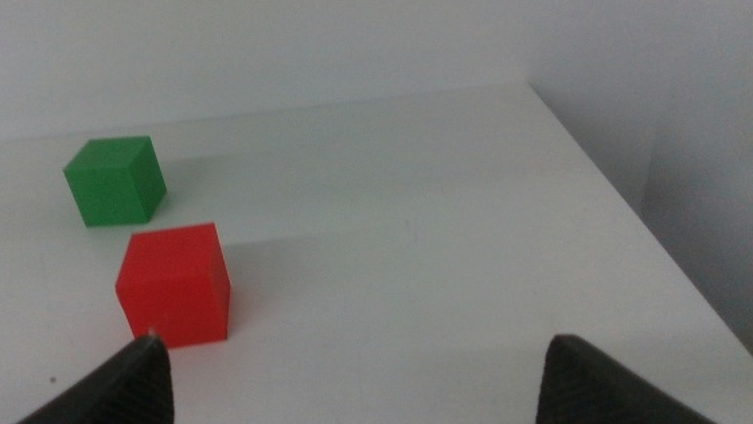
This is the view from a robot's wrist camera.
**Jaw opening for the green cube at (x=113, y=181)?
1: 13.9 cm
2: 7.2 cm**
2

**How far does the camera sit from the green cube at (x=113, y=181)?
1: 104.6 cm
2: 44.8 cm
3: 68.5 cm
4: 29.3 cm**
2

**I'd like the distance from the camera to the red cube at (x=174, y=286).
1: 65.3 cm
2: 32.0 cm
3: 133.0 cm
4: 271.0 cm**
2

